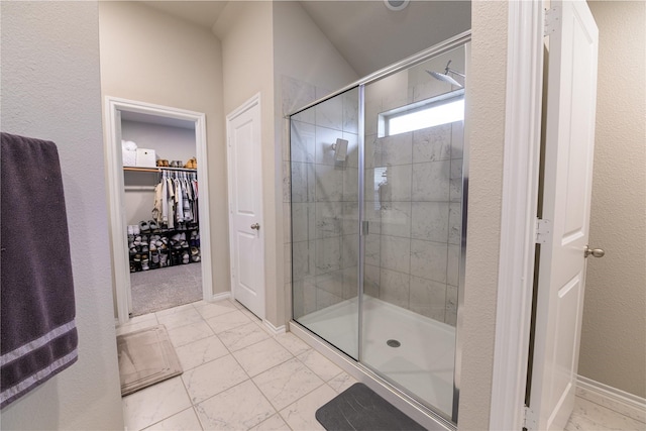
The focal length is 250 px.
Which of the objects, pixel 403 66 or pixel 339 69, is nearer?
pixel 403 66

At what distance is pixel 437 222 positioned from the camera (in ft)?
7.48

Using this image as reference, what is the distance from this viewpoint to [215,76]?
9.07 ft

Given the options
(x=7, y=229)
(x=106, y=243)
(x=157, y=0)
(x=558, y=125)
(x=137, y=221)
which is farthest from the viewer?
(x=137, y=221)

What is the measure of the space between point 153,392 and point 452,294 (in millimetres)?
2329

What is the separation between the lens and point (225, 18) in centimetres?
248

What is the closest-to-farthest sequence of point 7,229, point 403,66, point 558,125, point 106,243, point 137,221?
point 7,229
point 558,125
point 106,243
point 403,66
point 137,221

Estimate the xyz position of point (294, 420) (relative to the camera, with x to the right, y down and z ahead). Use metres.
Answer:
(-0.16, 1.11, 1.36)

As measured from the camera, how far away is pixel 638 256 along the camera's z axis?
1380mm

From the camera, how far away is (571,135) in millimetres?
960

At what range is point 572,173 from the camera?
1.00m

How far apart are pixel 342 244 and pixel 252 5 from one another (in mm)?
2298

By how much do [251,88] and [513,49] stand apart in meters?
2.07

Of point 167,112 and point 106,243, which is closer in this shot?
point 106,243

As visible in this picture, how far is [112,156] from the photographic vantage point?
89.0 inches

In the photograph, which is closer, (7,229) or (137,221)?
(7,229)

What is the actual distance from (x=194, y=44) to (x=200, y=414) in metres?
3.22

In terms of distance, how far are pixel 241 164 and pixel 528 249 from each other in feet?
7.96

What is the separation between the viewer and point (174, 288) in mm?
3305

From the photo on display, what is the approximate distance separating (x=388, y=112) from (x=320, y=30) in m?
0.98

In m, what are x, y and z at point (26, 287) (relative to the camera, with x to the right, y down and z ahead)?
(-0.86, 0.21, 0.72)

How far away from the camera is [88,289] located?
38.1 inches

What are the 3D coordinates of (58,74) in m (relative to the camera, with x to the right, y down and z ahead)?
(-0.93, -0.49, 0.88)
